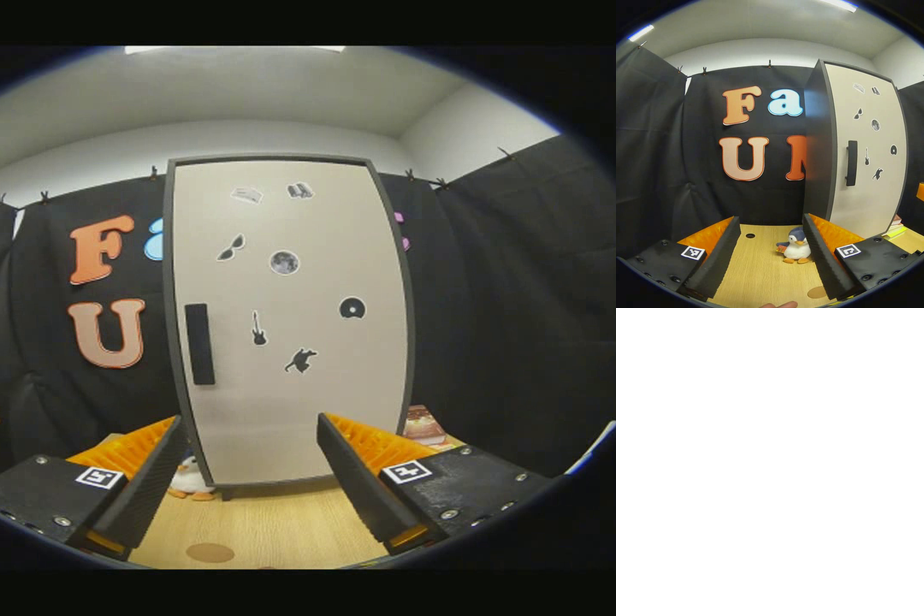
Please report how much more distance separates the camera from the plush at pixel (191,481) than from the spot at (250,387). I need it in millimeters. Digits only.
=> 64
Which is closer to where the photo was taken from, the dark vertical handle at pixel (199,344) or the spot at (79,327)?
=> dark vertical handle at pixel (199,344)
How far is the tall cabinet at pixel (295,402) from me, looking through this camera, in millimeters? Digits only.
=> 382
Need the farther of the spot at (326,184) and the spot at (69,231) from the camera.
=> spot at (69,231)
